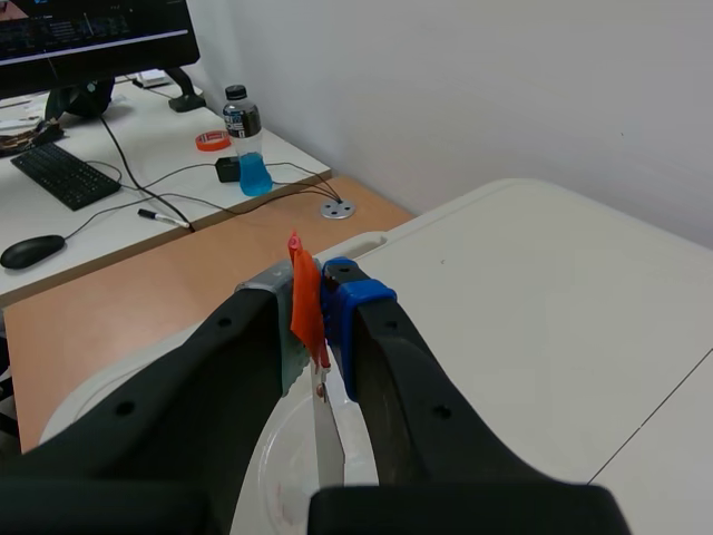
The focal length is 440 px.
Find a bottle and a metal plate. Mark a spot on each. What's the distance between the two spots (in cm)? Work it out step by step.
Bottle: pixel (241, 114), depth ≈ 82.2 cm
Metal plate: pixel (332, 211), depth ≈ 88.9 cm
Difference in the image plane ≈ 24.4 cm
Depth difference = 88.9 - 82.2 = 6.7 cm
Distance = sqrt(difference in the image plane^2 + depth difference^2) = sqrt(24.4^2 + 6.7^2) = 25.3 cm
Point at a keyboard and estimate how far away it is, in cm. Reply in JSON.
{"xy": [68, 178], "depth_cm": 99.7}
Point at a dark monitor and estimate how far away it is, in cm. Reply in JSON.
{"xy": [58, 44], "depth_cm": 99.4}
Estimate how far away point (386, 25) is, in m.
0.703
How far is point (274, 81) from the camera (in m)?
1.077
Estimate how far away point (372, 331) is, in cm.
8.9
